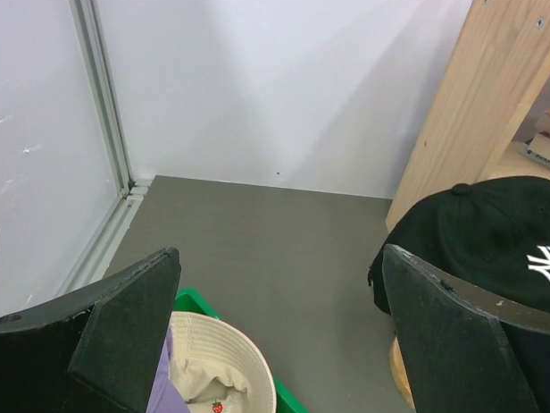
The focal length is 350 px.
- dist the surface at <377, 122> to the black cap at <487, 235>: 40.4 cm
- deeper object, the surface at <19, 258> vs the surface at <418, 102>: the surface at <418, 102>
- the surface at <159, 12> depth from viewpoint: 58.6 cm
